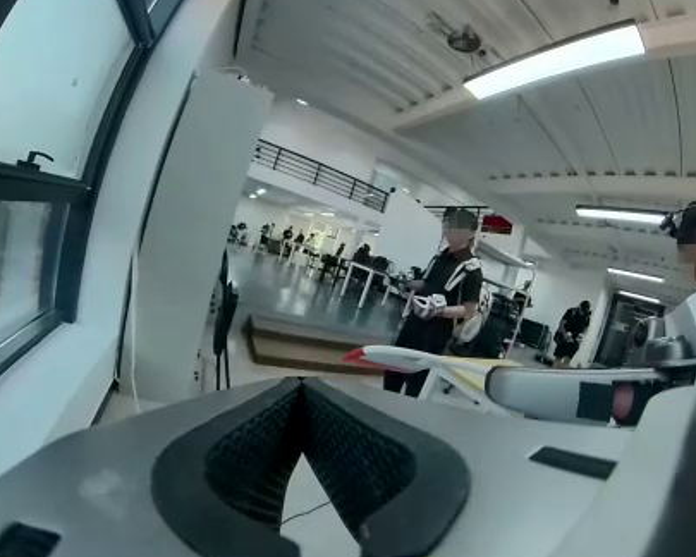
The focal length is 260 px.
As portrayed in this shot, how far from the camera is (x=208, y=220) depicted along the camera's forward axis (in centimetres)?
114.6

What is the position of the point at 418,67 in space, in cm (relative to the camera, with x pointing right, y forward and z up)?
(71.0, 192.3, 184.0)

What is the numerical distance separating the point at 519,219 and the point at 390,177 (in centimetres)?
232.3

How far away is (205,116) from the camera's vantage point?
3.331 feet

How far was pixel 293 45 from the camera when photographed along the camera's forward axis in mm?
1885

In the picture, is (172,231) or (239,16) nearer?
(172,231)

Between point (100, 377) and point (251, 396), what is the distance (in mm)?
1428

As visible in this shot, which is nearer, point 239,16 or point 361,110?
point 239,16

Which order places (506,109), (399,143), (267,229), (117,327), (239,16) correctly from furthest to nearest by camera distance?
1. (267,229)
2. (399,143)
3. (506,109)
4. (239,16)
5. (117,327)

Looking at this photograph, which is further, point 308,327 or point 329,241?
point 329,241

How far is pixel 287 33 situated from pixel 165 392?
298.8 centimetres

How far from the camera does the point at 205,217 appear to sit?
3.723 feet

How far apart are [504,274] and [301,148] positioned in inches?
154.01

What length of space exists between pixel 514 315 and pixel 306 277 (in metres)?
3.340

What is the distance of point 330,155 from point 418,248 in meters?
2.189

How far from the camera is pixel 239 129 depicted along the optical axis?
1110 millimetres

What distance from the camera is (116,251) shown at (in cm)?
96.1

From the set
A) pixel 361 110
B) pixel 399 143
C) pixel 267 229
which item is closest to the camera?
pixel 361 110

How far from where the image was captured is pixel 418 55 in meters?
1.765

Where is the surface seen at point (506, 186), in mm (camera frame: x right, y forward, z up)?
(2432, 3638, 1322)

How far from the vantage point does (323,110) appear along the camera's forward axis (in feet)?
8.546

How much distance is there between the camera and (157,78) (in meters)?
0.846

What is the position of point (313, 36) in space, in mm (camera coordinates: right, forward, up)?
(-207, 1744, 2126)
